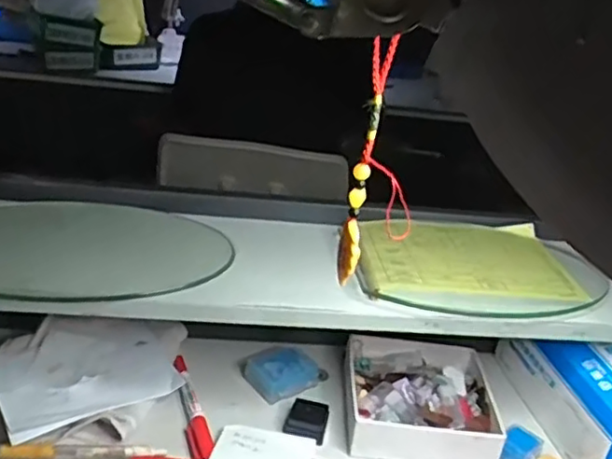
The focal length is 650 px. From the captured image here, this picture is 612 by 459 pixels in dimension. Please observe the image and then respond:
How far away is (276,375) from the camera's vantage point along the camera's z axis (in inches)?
23.40

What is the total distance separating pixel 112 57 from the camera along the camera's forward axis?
164.8 cm

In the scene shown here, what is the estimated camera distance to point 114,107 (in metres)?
1.91

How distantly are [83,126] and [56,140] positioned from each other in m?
0.11

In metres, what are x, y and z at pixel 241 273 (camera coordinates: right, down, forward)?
(-0.052, 0.035, 0.517)

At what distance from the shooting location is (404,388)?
1.891 feet

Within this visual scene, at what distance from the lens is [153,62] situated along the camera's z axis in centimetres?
171.7

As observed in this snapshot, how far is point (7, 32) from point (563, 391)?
6.037ft

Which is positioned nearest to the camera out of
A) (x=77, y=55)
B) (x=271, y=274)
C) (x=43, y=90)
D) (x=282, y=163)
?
(x=271, y=274)

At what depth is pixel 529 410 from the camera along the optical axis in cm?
62.3

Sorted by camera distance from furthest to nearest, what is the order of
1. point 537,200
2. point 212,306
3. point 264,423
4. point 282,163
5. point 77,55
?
1. point 77,55
2. point 282,163
3. point 264,423
4. point 212,306
5. point 537,200

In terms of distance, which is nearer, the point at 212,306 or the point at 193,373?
the point at 212,306

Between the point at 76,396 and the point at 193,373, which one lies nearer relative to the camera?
the point at 76,396

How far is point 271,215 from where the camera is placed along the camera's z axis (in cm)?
60.2

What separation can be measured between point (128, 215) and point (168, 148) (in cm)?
72.4

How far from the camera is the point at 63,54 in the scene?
60.43 inches

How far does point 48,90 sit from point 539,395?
5.684 feet

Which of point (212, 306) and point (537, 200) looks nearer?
point (537, 200)

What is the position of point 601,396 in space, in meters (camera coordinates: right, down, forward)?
(0.238, 0.134, 0.527)

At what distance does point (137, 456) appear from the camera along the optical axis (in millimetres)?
499

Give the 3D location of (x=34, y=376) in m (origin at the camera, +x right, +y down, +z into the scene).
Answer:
(-0.230, 0.125, 0.549)

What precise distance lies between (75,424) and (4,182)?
0.22 metres

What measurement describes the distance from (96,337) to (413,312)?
0.982 feet
